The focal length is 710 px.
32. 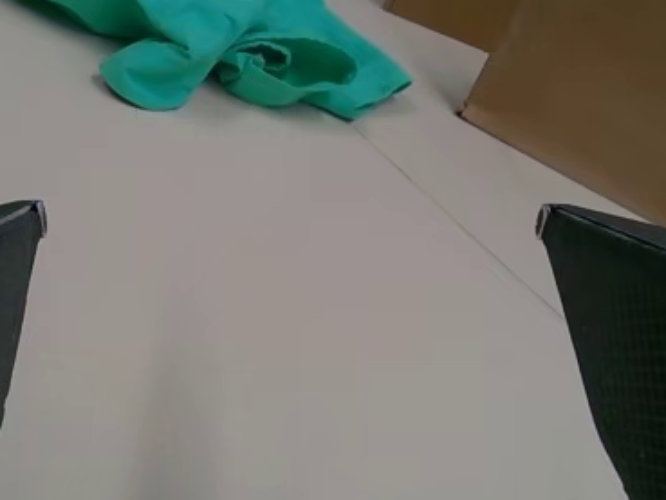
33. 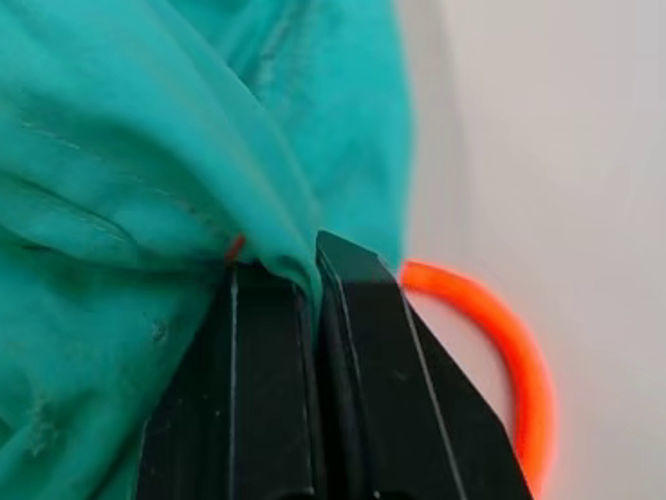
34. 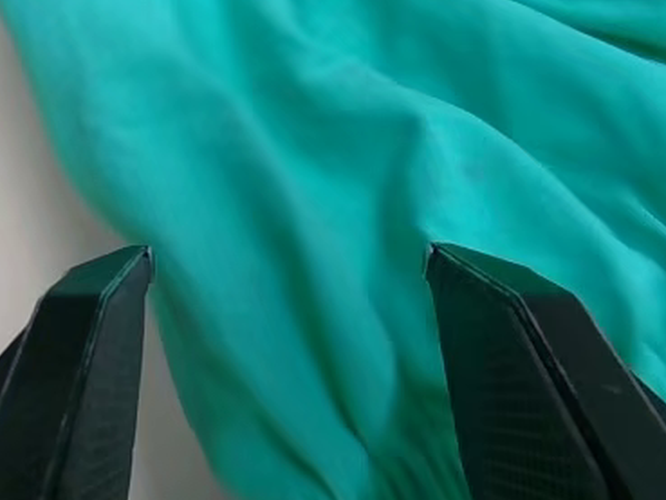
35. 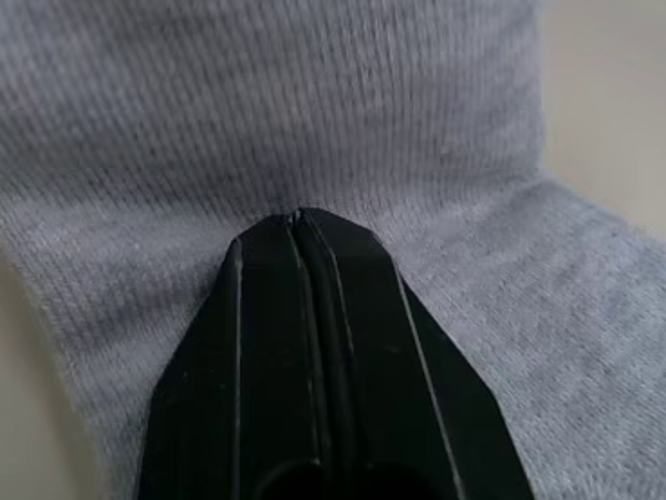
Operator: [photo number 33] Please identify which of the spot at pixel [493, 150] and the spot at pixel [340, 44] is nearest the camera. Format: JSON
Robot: {"estimate": "spot at pixel [340, 44]"}
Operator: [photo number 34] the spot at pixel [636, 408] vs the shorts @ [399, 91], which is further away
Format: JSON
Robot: {"estimate": "shorts @ [399, 91]"}
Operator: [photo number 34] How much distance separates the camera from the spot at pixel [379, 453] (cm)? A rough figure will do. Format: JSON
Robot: {"estimate_cm": 10}
